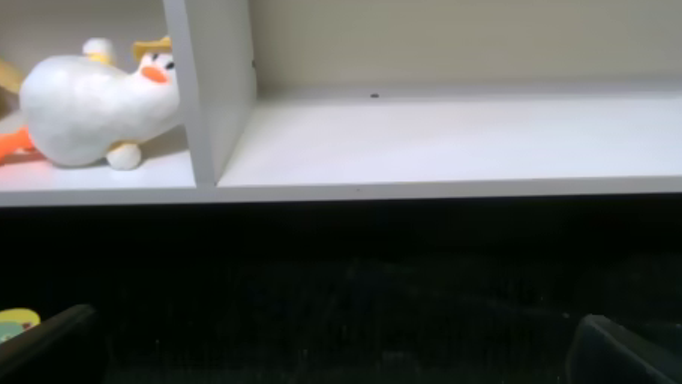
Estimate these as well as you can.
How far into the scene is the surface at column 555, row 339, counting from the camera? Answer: 12.6 inches, roughly.
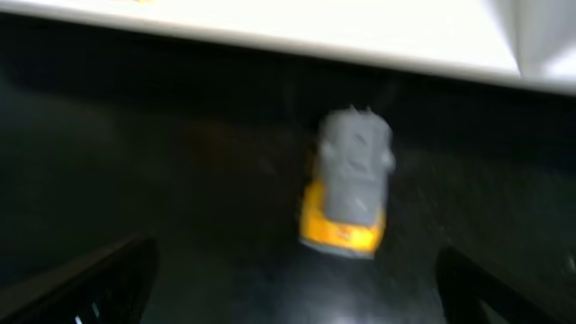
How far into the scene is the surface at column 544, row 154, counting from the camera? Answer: 10.8 inches, roughly.
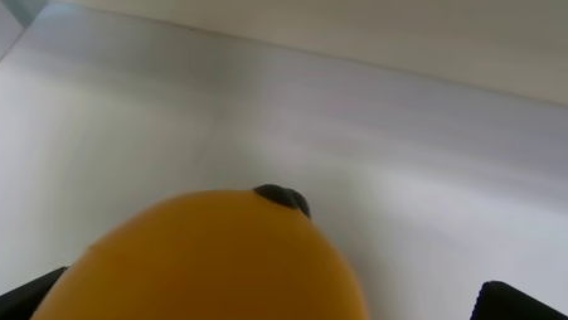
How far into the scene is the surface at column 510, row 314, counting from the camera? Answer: 3.4 inches, roughly.
